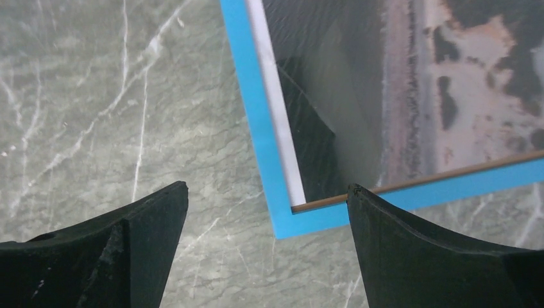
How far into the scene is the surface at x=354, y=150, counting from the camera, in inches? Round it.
10 in.
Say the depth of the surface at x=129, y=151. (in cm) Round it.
The surface at x=129, y=151 sits about 26 cm away.
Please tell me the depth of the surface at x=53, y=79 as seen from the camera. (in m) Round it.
Approximately 0.25 m.
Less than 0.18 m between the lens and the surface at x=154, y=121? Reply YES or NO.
NO
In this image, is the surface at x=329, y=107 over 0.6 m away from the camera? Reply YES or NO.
NO
